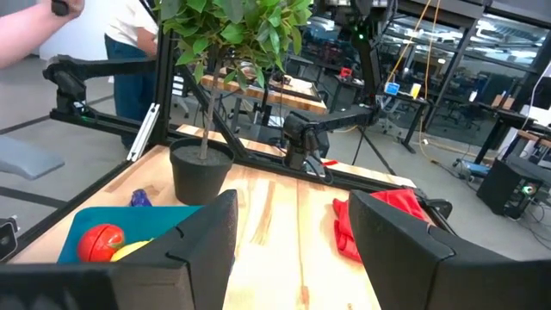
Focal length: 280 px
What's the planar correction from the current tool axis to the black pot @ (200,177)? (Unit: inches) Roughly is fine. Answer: left: 5 inches, down: 6 inches
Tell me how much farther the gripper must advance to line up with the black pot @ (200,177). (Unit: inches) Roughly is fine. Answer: approximately 14 inches
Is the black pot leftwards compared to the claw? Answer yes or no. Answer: yes
